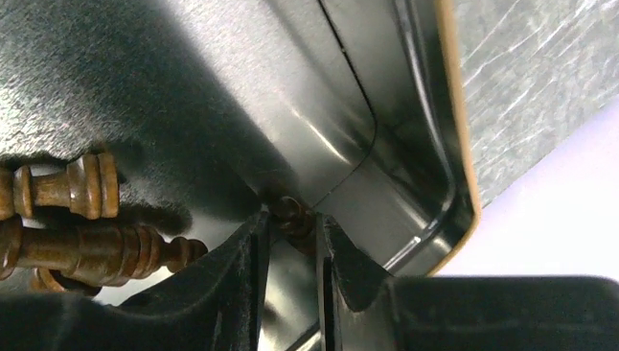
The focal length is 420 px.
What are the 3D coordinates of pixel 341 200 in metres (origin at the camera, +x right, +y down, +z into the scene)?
(0.013, 0.010, 0.166)

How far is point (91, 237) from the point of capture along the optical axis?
0.104 metres

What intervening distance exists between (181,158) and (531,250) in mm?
327

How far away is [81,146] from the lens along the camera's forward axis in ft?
0.331

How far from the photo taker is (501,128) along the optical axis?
0.800ft

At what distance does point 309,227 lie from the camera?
15.6cm

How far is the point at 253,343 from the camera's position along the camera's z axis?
0.123m

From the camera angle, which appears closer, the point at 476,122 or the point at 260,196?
the point at 260,196

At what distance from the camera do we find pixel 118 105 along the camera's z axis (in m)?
0.100

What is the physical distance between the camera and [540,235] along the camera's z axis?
0.353m

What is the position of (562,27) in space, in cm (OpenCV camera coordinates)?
(12.7, -7.5, 20.6)

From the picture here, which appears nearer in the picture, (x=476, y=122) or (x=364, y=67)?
(x=364, y=67)

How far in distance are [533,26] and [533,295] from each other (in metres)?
0.193

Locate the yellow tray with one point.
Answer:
(456, 131)

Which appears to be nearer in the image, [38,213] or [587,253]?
[38,213]

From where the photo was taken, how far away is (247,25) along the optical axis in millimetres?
105

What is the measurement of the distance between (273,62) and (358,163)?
0.068 meters

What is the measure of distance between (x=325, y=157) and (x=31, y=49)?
10.0 centimetres
